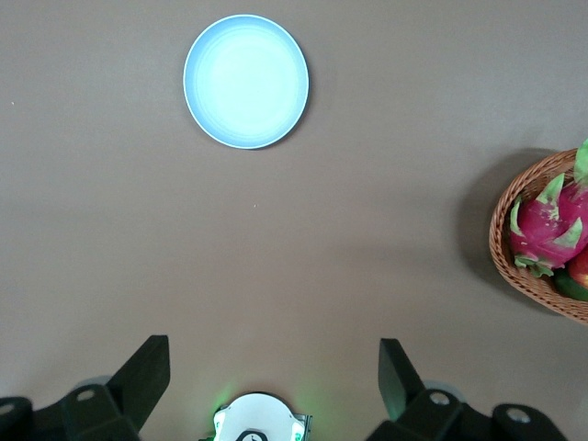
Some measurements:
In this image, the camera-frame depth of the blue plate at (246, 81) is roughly 57 centimeters.
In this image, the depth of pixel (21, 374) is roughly 75 centimeters.
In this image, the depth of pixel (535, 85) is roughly 56 centimeters.
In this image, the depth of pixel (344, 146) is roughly 59 centimeters.
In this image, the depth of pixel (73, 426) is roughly 9 centimeters.
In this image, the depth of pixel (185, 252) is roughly 66 centimeters.
